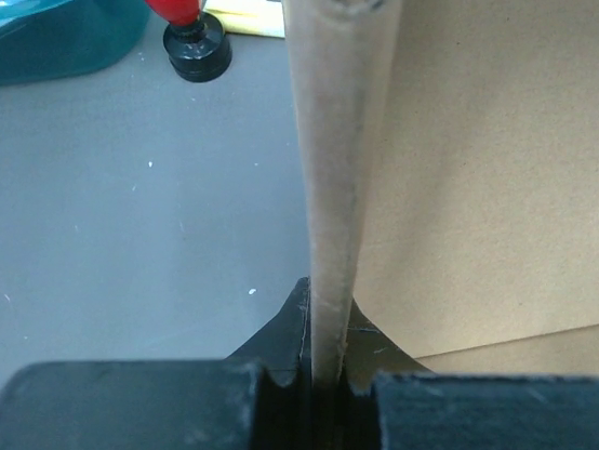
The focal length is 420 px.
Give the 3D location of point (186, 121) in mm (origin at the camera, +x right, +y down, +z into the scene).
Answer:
(-73, -67, 278)

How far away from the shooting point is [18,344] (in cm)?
24.0

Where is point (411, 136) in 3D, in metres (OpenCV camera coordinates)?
(0.038, -0.030, 0.141)

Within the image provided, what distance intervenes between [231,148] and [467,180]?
0.159m

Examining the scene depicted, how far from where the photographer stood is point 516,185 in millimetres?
152

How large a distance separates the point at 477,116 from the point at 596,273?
0.103 meters

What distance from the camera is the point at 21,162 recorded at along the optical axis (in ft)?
0.925

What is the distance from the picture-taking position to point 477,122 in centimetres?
13.8

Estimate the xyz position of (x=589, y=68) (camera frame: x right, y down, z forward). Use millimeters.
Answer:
(91, -49, 127)

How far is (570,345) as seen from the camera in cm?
20.3

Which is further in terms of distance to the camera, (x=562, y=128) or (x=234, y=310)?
(x=234, y=310)

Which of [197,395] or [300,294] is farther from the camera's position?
[300,294]

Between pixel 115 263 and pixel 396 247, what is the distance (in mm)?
169

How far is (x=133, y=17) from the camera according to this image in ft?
0.957

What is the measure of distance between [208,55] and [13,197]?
15.2cm

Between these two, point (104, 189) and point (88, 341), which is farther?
point (104, 189)

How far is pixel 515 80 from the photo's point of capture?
12.9cm

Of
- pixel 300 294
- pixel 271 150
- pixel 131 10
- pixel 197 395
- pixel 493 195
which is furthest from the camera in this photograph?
pixel 131 10

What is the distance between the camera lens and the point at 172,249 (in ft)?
0.817

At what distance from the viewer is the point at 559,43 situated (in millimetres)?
124

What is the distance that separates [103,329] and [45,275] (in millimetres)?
51

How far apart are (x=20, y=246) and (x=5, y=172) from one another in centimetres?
5.5

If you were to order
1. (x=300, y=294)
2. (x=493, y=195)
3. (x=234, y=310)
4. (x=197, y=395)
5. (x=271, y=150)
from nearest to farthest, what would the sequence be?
(x=197, y=395), (x=300, y=294), (x=493, y=195), (x=234, y=310), (x=271, y=150)
